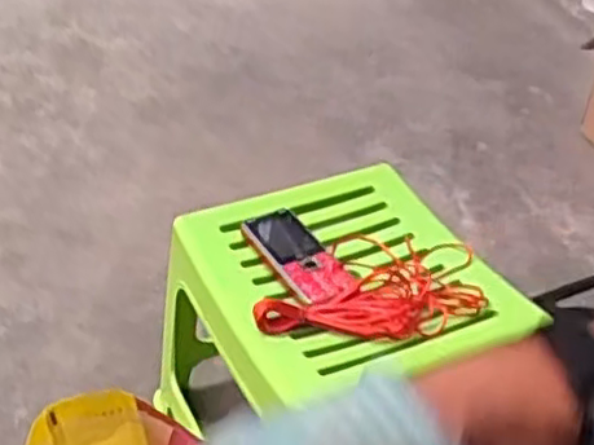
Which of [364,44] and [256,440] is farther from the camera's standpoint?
[364,44]

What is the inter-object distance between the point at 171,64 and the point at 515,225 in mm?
671

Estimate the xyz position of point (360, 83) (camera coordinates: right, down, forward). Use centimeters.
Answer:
(10.5, -23.0, 141.1)

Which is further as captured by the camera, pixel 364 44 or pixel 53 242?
pixel 364 44

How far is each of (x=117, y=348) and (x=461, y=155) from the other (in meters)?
0.589

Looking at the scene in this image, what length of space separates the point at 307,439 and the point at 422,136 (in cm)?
105.9

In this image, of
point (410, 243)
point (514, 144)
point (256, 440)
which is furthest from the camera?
point (514, 144)

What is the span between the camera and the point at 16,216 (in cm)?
120.9

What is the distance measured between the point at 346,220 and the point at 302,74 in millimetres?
698

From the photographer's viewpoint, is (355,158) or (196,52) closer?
(355,158)

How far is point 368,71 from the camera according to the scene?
4.704 ft

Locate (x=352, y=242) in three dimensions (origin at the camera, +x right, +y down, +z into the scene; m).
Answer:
(0.052, 0.019, 0.797)

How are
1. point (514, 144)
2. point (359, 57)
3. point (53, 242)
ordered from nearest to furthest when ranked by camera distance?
point (53, 242), point (514, 144), point (359, 57)

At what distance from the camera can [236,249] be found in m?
0.786

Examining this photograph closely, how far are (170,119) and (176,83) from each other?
0.111 metres

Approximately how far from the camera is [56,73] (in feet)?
4.868

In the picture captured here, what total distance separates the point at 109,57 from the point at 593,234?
87.8cm

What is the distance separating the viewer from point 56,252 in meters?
1.142

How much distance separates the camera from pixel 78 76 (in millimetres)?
1471

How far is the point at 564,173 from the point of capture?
1247 mm

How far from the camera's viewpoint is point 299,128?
4.397 feet

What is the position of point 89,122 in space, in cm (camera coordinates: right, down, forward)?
(-33.6, -16.3, 137.0)

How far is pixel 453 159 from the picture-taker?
128.8cm
